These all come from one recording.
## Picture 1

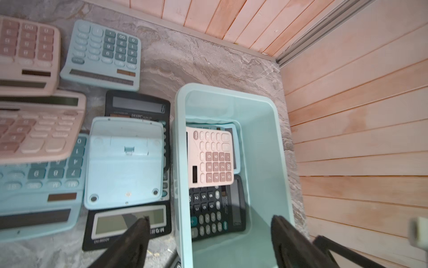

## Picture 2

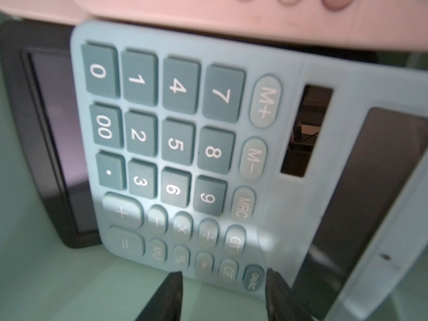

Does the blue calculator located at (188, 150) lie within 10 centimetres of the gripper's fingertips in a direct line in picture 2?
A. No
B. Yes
B
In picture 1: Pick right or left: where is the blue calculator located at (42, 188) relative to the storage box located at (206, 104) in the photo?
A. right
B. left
B
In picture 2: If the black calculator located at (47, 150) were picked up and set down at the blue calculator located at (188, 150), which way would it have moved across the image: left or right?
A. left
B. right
B
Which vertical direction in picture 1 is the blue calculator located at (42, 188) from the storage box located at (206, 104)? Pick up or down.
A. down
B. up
A
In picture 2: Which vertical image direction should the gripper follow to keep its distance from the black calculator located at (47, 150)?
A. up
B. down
B
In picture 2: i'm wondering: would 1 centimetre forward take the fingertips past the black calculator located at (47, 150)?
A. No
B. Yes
A
